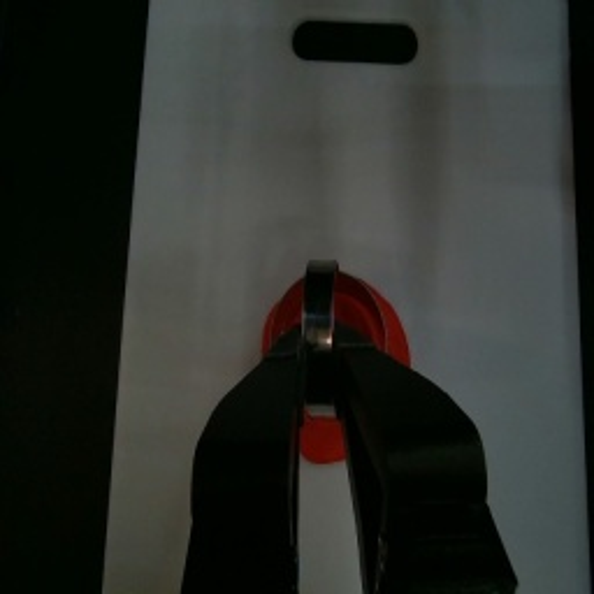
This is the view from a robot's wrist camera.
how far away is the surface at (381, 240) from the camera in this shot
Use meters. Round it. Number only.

0.23

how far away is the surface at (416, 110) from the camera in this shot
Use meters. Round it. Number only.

0.24

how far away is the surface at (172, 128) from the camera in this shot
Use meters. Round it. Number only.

0.24

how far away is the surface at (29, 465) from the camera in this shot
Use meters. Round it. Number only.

0.22

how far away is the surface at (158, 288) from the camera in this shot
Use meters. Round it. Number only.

0.23

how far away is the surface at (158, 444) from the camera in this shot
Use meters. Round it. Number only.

0.22

